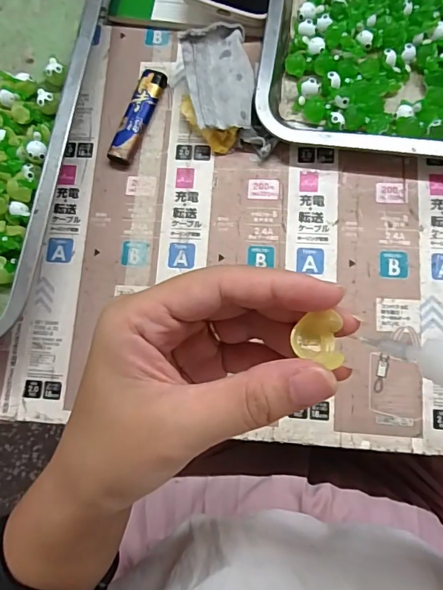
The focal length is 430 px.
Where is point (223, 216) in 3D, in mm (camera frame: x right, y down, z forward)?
(2, -60, 331)

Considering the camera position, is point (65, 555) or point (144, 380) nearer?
point (144, 380)

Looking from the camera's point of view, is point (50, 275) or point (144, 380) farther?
point (50, 275)

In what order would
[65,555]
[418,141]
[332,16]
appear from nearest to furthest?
[65,555], [418,141], [332,16]

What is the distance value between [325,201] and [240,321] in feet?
0.593

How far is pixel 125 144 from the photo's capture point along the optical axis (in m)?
0.336

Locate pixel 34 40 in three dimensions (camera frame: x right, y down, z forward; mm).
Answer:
(-161, -219, 374)

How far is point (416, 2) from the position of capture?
344mm

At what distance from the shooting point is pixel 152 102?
346mm

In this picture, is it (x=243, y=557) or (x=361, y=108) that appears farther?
(x=361, y=108)

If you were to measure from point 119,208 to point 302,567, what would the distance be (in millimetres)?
266

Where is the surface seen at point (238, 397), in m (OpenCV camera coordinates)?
(0.006, 0.035, 0.146)

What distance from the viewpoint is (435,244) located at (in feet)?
1.037

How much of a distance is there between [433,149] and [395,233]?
63 mm

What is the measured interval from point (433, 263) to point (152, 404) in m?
0.247

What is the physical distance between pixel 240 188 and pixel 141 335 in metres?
0.208

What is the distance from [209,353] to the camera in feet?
0.618

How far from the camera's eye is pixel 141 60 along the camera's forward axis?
36.4cm

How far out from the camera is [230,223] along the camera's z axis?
0.329 m

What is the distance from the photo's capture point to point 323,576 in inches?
7.87

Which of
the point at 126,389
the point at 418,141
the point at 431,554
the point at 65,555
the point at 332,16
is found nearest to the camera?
the point at 126,389

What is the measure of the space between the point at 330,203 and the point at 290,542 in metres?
0.227

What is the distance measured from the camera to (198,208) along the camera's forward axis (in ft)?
1.095
